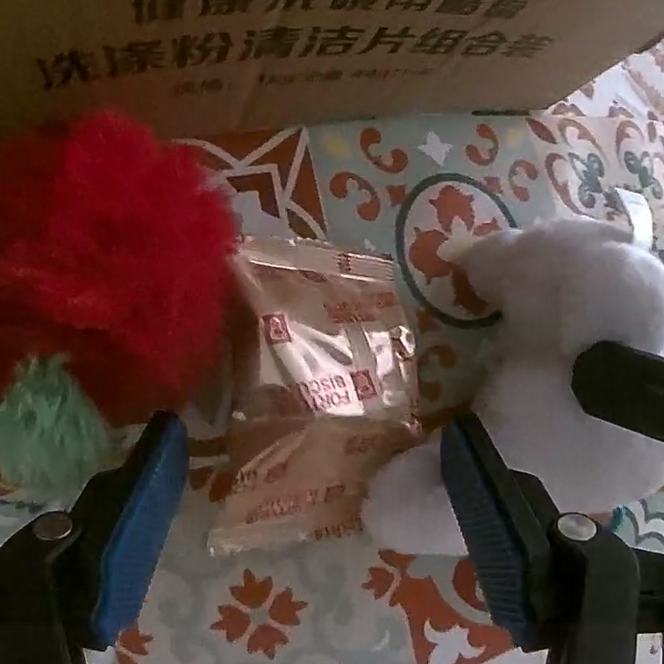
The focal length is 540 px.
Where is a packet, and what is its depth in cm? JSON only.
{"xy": [323, 338], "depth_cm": 12.4}
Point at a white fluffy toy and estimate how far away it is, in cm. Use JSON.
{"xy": [567, 286], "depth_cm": 12.7}
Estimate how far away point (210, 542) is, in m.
0.131
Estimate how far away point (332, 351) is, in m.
0.124
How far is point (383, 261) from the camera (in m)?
0.148
